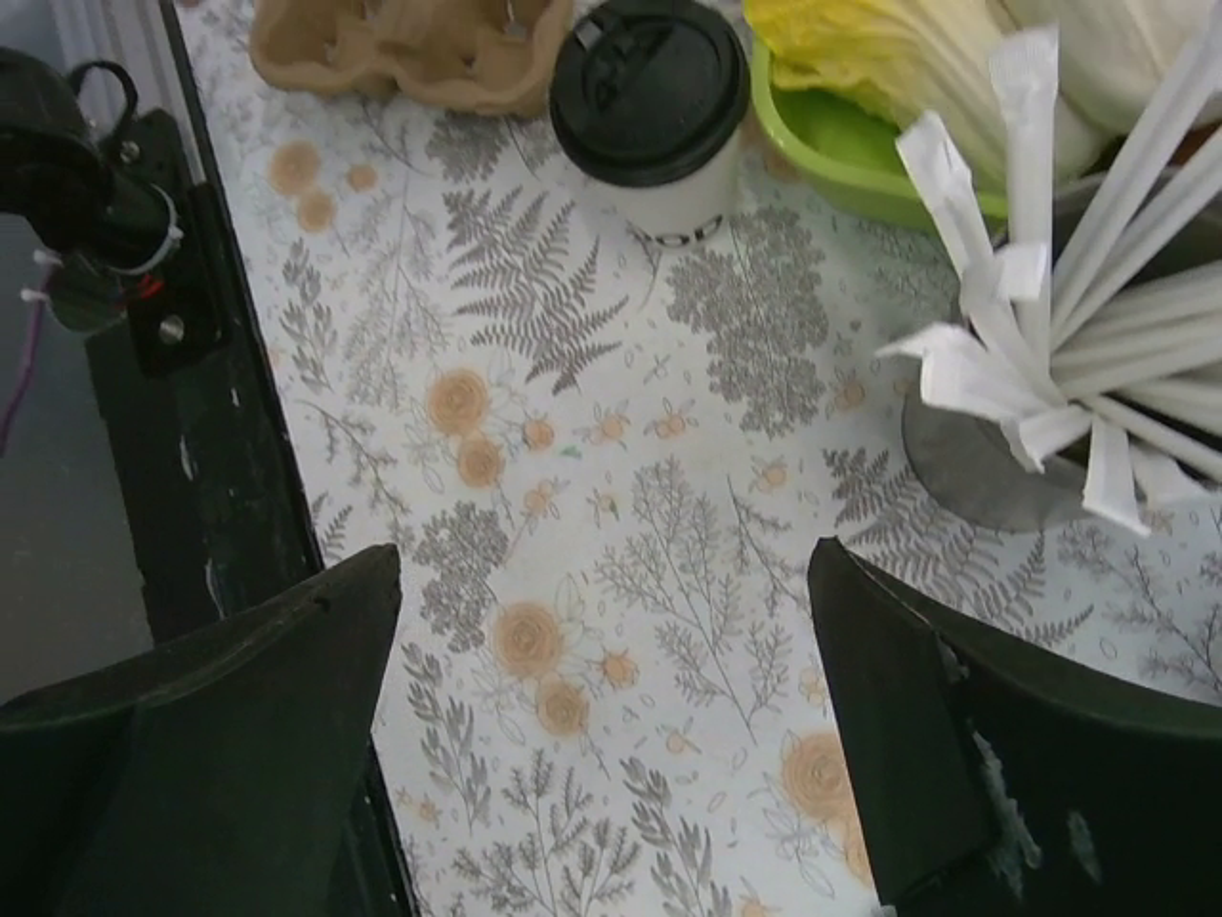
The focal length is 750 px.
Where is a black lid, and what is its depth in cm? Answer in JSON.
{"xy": [652, 86], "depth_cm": 32.3}
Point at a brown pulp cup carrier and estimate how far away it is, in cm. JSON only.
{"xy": [464, 56], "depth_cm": 47.8}
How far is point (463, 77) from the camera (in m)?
0.480
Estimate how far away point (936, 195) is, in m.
0.209
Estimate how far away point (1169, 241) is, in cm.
24.6
